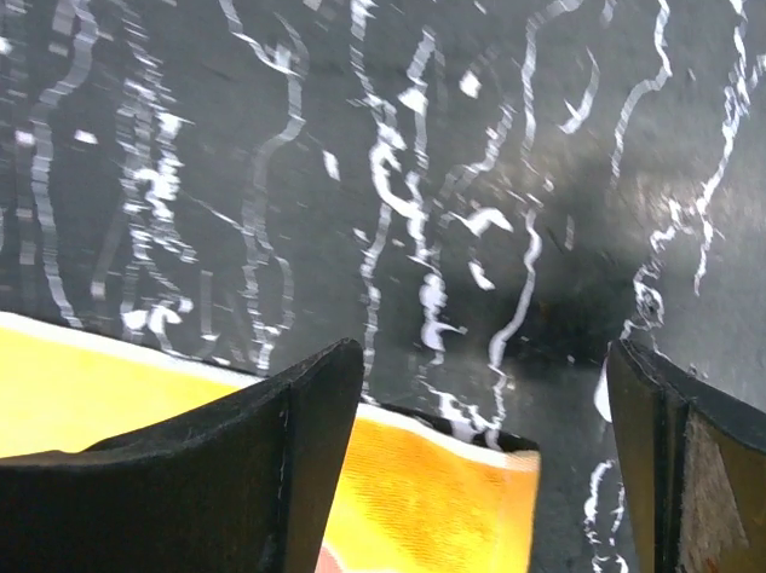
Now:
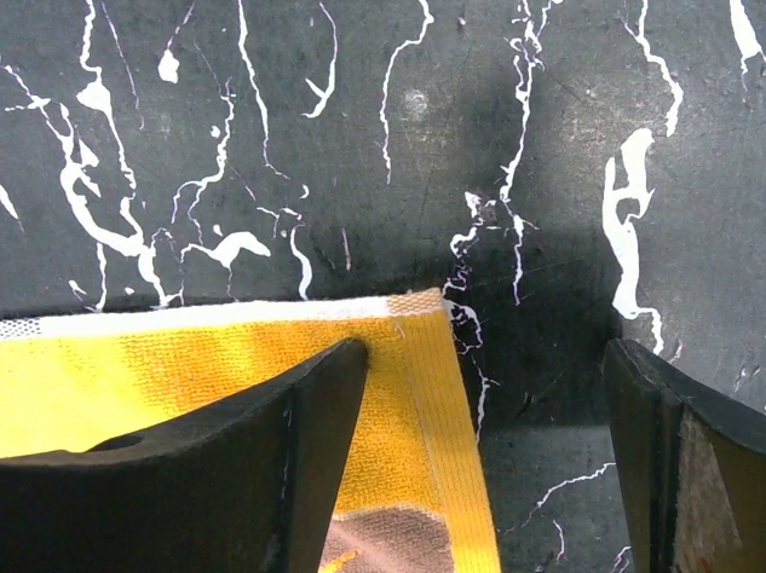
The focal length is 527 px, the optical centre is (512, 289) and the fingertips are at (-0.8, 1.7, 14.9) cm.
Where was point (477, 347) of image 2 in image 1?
[658, 326]
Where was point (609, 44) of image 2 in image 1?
out of view
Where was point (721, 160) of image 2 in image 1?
out of view
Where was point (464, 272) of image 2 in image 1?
[658, 264]
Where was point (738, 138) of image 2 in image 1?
out of view
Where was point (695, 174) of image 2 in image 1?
out of view
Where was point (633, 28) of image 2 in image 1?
out of view
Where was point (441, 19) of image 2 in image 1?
[675, 74]
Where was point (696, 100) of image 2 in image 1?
out of view
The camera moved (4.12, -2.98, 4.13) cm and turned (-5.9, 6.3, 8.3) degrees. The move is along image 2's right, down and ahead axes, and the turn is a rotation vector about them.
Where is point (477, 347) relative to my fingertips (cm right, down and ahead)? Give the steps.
Match in image 1: (658, 326)
Lens distortion: small
Corrected for the turn = (658, 326) rotated by (5.9, -6.3, -8.3) degrees = (597, 255)
Disparity in x = 597 - 477 = 120 px
Pixels from centre = 597 - 512 = 85 px
Depth = (focal length · move right - pixels from centre · move ahead) / disparity = (527 · 4.12 - 85 · 4.13) / 120 = (2171.24 - 351.05) / 120 = 1820.19 / 120 = 15.2 cm
Right of the camera = (x - centre x) · depth / focal length = (477 - 512) · 15.2 / 527 = -1.0 cm
Down from the camera = (y - centre y) · depth / focal length = (347 - 289) · 15.2 / 527 = 1.7 cm
From the fingertips = (right, down, depth) - fingertips = (-1.0, 1.7, 15.2) - (-0.8, 1.7, 14.9) = (-0.2, 0.0, 0.3) cm
Between the fingers? yes
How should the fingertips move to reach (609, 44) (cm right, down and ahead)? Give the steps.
Match in image 1: out of view, so can't triangulate
Depth by eye ≈ 13.2 cm
Right of the camera = (x - centre x) · depth / focal length = (609 - 512) · 13.2 / 527 = 2.4 cm
Down from the camera = (y - centre y) · depth / focal length = (44 - 289) · 13.2 / 527 = -6.1 cm
From the fingertips = (right, down, depth) - fingertips = (2.4, -6.1, 13.2) - (-0.8, 1.7, 14.9) = (3.2, -7.8, -1.7) cm
Between the fingers? no
